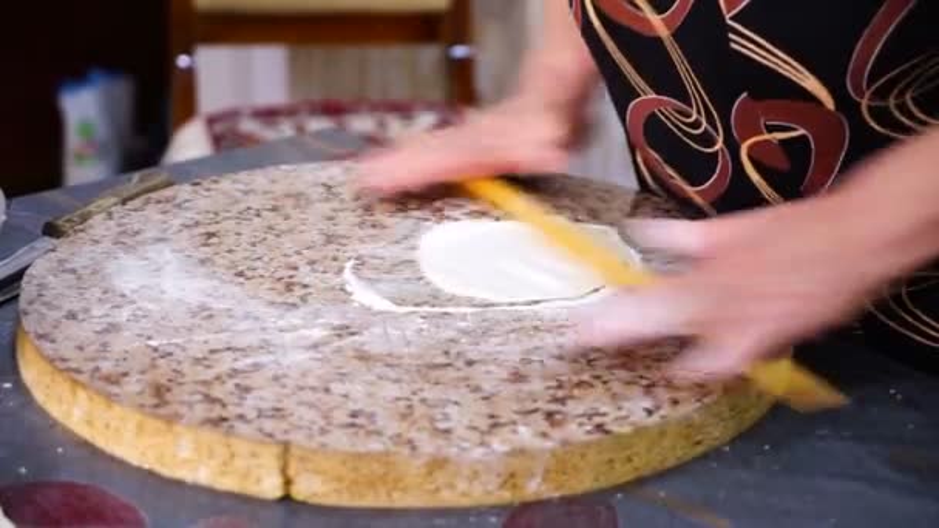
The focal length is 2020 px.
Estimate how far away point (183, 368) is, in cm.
149.7
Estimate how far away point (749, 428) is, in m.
1.545
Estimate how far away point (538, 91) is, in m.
1.953
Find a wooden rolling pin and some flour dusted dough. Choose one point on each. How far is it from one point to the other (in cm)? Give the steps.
Wooden rolling pin: pixel (623, 274), depth ≈ 160.9 cm
Flour dusted dough: pixel (508, 261), depth ≈ 168.8 cm
Gap across the image ≈ 9.0 cm
Depth gap = 168.8 - 160.9 = 7.9 cm
Total distance = √(gap across the image² + depth gap²) = √(9.0² + 7.9²) = 12.0 cm
